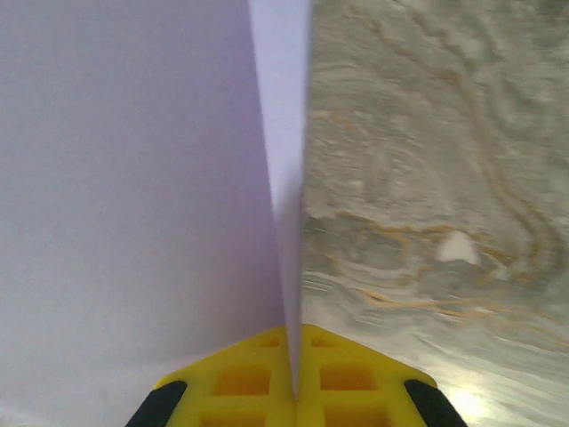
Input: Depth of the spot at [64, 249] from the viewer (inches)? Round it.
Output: 8in
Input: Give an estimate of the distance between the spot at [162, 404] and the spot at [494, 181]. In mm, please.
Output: 190mm
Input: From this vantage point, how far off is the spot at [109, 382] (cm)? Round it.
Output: 20cm
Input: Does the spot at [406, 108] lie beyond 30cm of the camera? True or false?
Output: false
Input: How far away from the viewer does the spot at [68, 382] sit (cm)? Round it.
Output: 20cm
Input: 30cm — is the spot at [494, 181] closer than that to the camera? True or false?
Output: true
